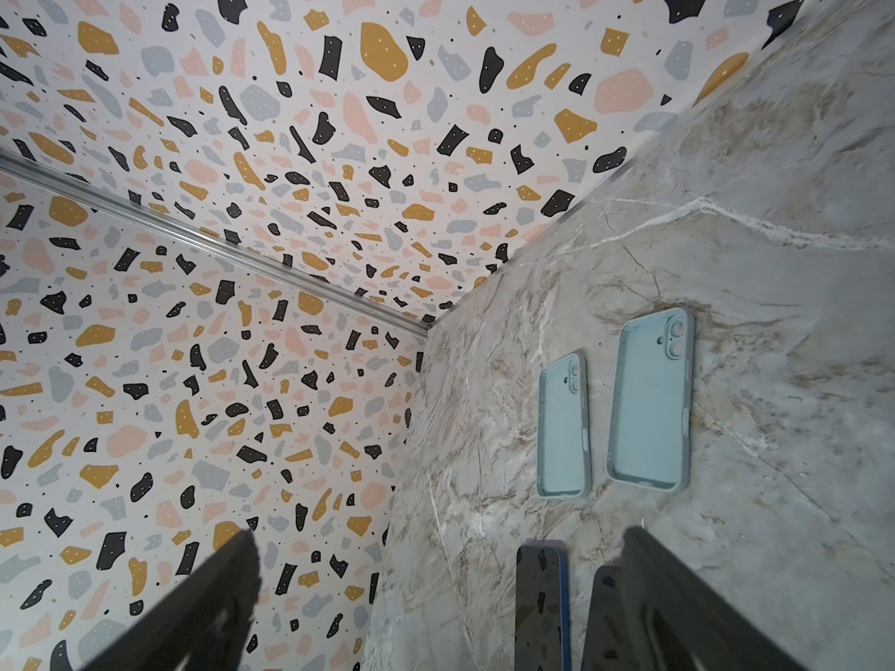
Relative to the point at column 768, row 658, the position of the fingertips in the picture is higher.
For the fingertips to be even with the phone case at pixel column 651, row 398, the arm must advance 22.2 cm.
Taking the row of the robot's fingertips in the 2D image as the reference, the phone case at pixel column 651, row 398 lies above it.
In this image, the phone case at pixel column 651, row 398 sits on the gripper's right.
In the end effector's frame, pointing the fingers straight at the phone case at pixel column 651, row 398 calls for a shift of 19.1 cm to the right and 11.5 cm down.
